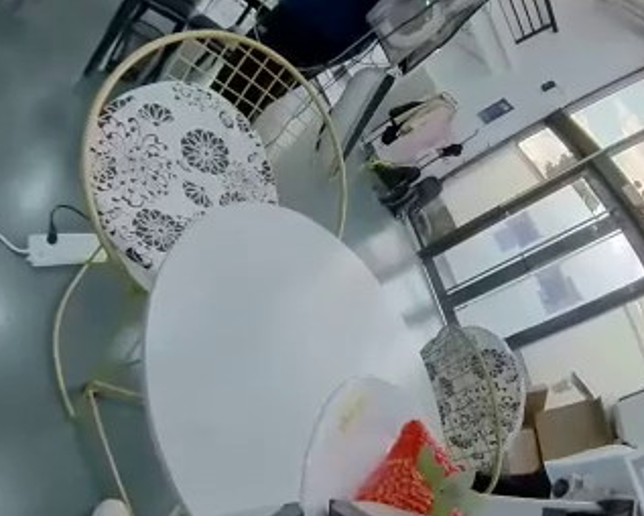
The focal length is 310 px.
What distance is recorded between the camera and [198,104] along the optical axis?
1.799 feet

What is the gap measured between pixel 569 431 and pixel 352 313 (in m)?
2.544

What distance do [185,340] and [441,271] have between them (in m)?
4.196

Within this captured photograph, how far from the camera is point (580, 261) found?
3027 mm

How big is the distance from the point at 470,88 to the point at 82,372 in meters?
5.560

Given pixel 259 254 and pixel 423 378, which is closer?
pixel 259 254

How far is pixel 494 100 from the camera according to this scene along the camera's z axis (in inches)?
164.39

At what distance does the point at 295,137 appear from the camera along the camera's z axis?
11.105 ft

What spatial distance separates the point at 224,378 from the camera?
20.7 cm

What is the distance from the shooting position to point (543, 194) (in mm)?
3566

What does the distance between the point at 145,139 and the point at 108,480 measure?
73.0 cm

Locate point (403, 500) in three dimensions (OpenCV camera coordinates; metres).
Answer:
(0.040, 0.110, 0.110)

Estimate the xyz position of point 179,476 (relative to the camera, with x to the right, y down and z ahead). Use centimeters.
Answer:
(-8.5, 12.2, 13.7)

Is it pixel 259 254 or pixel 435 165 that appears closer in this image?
pixel 259 254

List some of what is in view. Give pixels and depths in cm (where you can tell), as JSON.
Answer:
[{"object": "plate", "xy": [340, 445]}, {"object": "table", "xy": [254, 354], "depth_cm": 24.5}]

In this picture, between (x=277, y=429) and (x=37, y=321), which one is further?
(x=37, y=321)

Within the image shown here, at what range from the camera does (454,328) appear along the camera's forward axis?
2.766 feet

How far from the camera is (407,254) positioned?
4054mm
